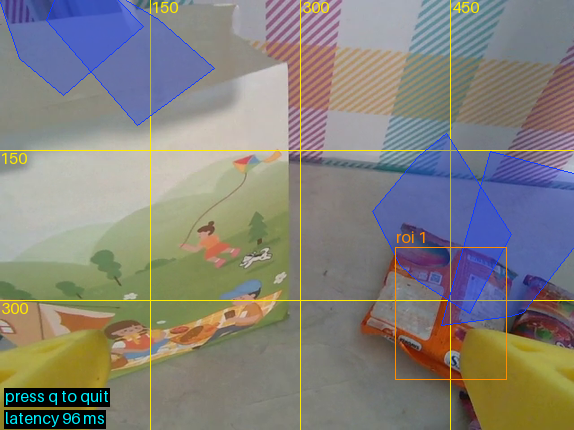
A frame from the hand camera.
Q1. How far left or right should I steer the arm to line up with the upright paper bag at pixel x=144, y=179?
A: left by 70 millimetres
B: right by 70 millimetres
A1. A

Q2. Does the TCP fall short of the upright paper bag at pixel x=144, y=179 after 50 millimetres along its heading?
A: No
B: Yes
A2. B

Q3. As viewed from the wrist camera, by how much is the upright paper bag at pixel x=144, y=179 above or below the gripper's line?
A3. up by 11 millimetres

